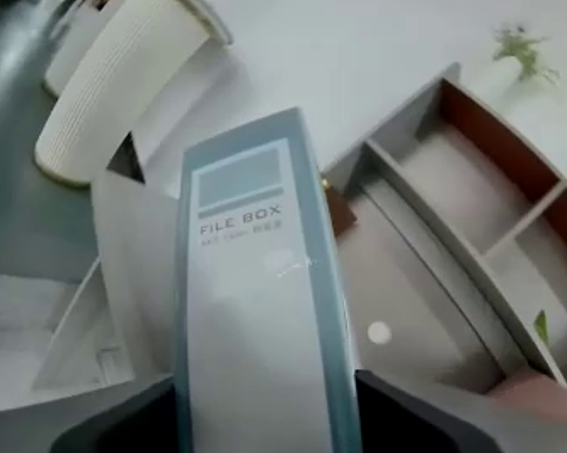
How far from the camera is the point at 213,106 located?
37.85 inches

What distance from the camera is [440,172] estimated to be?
52.3 cm

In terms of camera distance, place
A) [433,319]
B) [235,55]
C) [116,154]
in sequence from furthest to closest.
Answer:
[116,154]
[235,55]
[433,319]

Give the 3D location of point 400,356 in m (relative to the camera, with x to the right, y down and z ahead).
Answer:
(0.247, 0.266, 0.467)

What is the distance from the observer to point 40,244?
1.780 ft

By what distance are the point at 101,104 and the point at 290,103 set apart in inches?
23.19

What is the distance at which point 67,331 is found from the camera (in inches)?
14.36

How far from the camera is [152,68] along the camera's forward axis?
0.692 metres

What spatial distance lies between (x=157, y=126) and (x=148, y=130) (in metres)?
0.072

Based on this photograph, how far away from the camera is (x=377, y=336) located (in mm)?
500

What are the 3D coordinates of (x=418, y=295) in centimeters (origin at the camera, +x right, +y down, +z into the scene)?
(27.9, 13.8, 48.5)

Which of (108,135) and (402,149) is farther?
(108,135)

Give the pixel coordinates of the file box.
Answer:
(264,338)

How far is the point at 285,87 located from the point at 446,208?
619mm

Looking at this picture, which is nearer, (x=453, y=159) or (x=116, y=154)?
(x=453, y=159)

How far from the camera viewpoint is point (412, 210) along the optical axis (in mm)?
519

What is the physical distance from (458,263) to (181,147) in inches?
39.83

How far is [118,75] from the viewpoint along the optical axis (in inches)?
25.05
